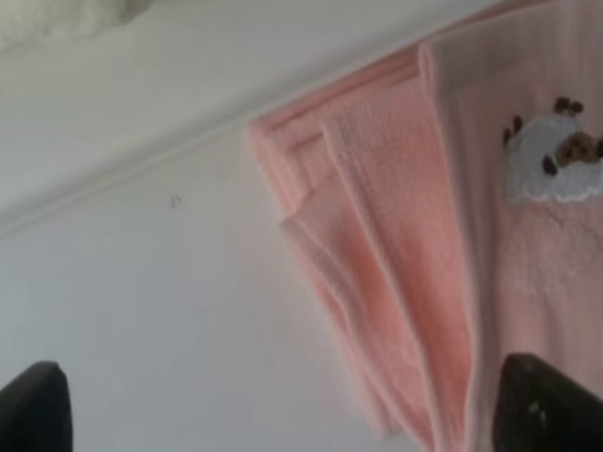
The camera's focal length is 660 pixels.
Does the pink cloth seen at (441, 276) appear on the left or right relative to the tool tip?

Right.

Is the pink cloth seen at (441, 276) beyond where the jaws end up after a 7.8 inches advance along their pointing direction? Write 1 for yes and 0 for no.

0

